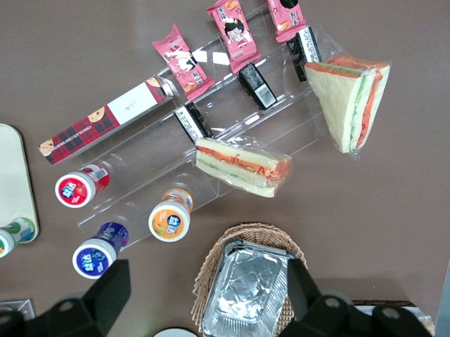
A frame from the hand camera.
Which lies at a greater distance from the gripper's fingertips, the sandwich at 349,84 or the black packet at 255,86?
the black packet
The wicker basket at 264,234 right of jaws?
yep
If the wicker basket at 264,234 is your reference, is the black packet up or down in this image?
up
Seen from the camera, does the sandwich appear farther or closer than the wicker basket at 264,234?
closer
